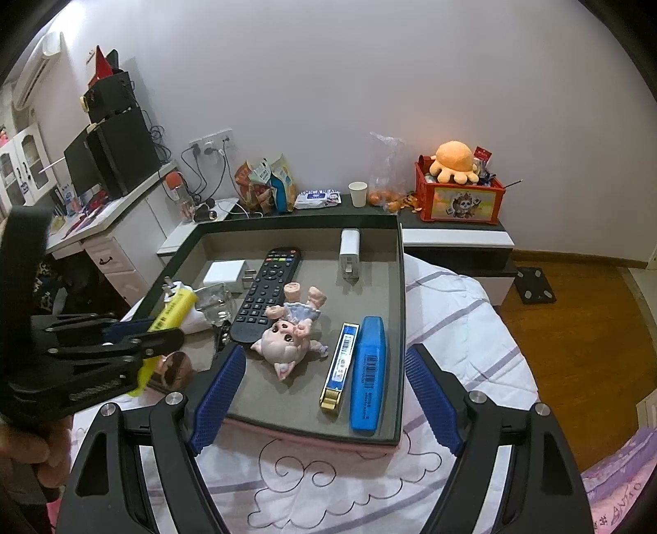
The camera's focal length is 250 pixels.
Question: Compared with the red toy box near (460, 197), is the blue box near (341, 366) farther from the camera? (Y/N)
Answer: N

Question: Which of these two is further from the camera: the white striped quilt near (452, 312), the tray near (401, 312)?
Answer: The white striped quilt

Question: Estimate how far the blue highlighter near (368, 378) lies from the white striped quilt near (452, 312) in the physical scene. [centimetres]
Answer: ~11.6cm

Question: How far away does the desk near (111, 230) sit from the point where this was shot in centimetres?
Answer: ~71.6cm

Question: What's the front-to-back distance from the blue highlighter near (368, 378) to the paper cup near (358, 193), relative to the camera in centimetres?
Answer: ~76.5cm

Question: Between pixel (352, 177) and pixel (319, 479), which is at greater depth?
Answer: Pixel (352, 177)

